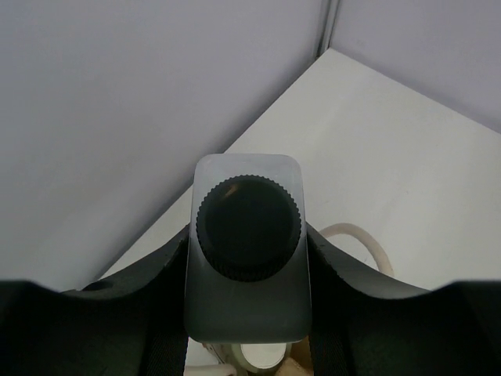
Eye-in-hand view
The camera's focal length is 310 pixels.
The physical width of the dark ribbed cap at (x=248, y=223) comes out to 0.032 m.
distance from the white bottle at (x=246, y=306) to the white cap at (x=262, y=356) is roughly 0.239 m
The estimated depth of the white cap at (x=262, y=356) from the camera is 0.302 m.
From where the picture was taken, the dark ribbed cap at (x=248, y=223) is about 0.093 m away.
